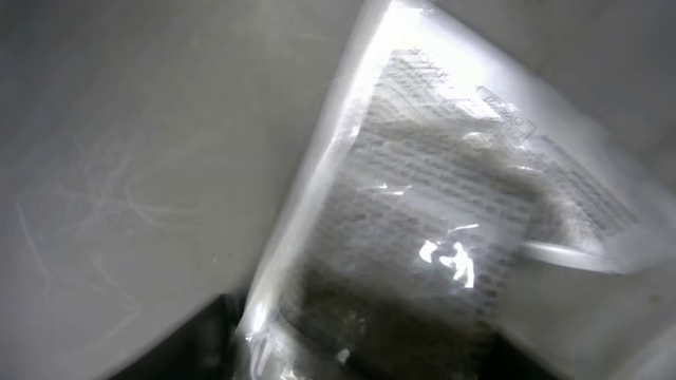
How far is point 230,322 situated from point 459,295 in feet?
0.201

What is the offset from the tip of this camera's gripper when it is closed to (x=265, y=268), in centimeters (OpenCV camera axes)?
(-2.0, -1.1, 0.4)

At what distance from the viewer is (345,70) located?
0.297 ft

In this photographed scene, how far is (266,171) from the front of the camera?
96 mm

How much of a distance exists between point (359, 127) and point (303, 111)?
0.016 m

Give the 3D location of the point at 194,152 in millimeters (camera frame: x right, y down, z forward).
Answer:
(-40, -11, 95)

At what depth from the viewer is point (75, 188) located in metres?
0.096

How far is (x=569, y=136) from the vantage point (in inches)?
3.61

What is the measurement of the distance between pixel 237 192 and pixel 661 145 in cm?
11.8

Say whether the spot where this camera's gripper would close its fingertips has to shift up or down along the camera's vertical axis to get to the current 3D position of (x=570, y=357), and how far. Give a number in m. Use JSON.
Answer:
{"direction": "down", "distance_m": 0.018}

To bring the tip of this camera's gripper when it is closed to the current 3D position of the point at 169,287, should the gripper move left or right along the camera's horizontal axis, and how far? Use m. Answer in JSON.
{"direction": "left", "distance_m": 0.050}

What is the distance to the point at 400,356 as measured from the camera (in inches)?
3.56

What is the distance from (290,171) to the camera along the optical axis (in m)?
0.096

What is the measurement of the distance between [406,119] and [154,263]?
0.083 meters

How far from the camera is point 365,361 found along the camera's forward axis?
0.092 metres

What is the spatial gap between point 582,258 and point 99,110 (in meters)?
0.142

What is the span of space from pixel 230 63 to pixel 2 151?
0.068 m

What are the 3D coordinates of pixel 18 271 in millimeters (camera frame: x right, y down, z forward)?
(-95, 24, 101)

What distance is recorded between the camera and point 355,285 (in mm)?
91

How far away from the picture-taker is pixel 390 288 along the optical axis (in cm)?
9.1

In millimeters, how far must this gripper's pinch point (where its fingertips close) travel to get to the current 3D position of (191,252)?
45

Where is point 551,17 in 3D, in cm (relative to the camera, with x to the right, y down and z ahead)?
(5.5, -4.5, 8.8)
